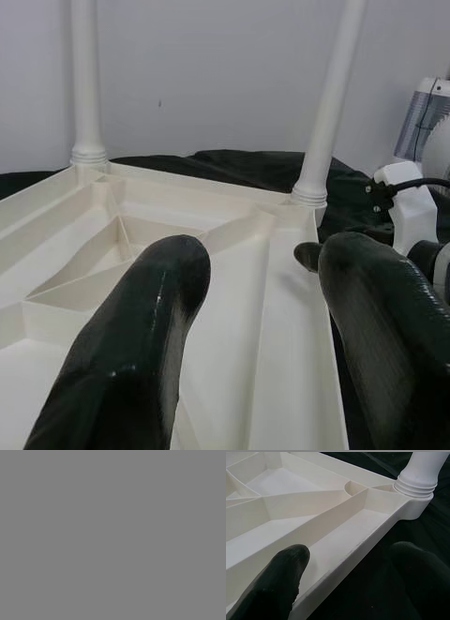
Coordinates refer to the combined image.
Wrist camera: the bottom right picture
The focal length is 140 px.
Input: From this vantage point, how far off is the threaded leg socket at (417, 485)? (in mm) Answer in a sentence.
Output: As far as I can tell, the threaded leg socket at (417, 485) is 179 millimetres from the camera.
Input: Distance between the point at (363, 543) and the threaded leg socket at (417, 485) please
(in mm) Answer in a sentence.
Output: The vector from the point at (363, 543) to the threaded leg socket at (417, 485) has a length of 124 millimetres.
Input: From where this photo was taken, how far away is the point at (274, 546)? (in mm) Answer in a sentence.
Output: Seen from the camera, the point at (274, 546) lies at a depth of 111 millimetres.
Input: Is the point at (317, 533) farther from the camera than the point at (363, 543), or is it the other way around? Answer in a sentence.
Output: Depth comparison of the point at (317, 533) and the point at (363, 543): the farther is the point at (317, 533).
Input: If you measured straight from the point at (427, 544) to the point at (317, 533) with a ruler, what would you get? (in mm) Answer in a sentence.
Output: The point at (317, 533) lies at a distance from the point at (427, 544) of about 133 millimetres.
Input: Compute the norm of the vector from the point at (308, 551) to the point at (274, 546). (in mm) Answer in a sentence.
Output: Taking depth into account, the point at (308, 551) and the point at (274, 546) are 34 millimetres apart.
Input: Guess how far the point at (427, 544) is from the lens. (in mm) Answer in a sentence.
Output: The depth of the point at (427, 544) is 173 millimetres.
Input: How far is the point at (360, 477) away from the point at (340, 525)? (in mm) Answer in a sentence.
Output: The segment joining the point at (360, 477) and the point at (340, 525) has a length of 114 millimetres.
